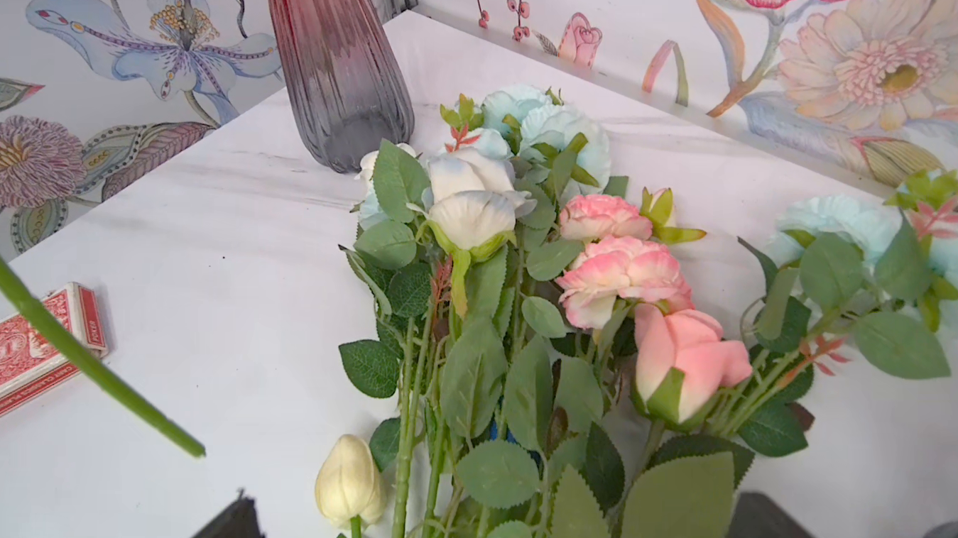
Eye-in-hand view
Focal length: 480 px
### Would the bloom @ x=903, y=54 get closer to the centre if the camera's view shifted left?
No.

### Does a leftward nudge carry the bloom away from the centre or toward the centre of the image?
Toward the centre.

